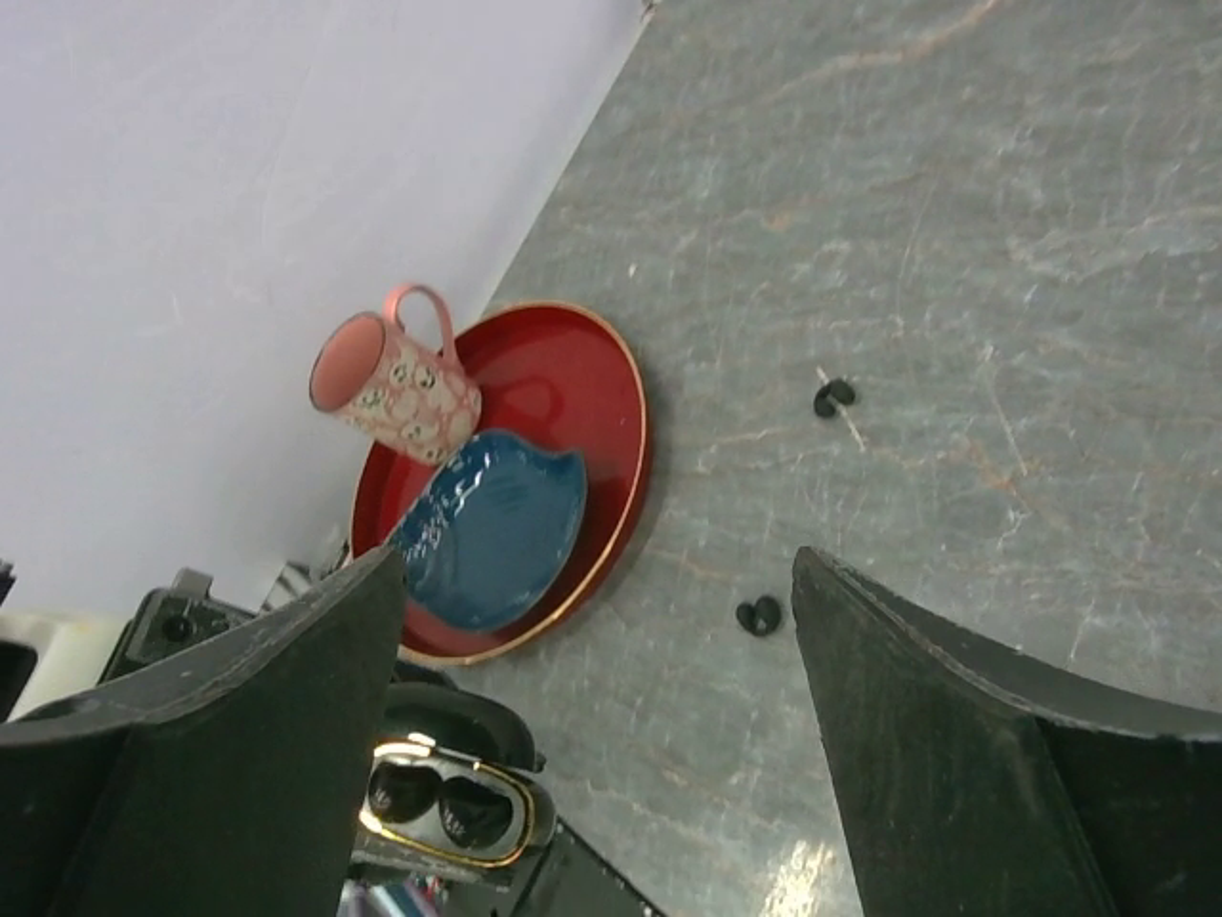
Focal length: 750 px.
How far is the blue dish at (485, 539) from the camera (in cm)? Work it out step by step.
True size ~ 14.9 cm
Opposite edges: (431, 612), (550, 453)
Size in pixels = sqrt((550 - 431)**2 + (612 - 453)**2) = 199 px
Depth = focal length * true size / size in pixels = 750 * 14.9 / 199 = 56.2 cm
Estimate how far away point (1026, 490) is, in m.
0.393
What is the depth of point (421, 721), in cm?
19.2
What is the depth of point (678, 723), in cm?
45.1
